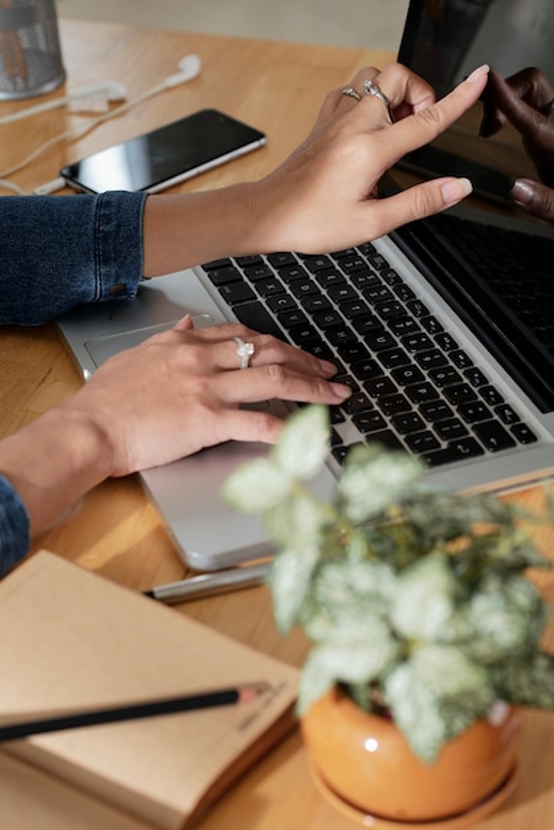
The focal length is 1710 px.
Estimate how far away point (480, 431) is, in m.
0.947
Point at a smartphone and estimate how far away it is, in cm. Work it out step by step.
Location: (166, 155)
Endpoints: (68, 182), (259, 131)
Size in pixels = √((259 − 68)² + (182 − 131)²) = 198 px
True size ≈ 14.2 cm
Depth = focal length × true size ÷ size in pixels = 1710 × 14.2 ÷ 198 = 122.6 cm
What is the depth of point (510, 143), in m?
0.997
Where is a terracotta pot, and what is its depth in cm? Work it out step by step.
Location: (399, 772)
Endpoints: (309, 751), (513, 774)
Size in pixels = √((513 − 309)² + (774 − 751)²) = 205 px
True size ≈ 8.9 cm
Depth = focal length × true size ÷ size in pixels = 1710 × 8.9 ÷ 205 = 74.2 cm
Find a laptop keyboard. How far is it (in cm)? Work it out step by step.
Location: (375, 352)
Endpoints: (229, 259), (510, 447)
Size in pixels = √((510 − 229)² + (447 − 259)²) = 338 px
True size ≈ 20.2 cm
Depth = focal length × true size ÷ size in pixels = 1710 × 20.2 ÷ 338 = 102.2 cm
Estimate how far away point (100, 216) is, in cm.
108.0
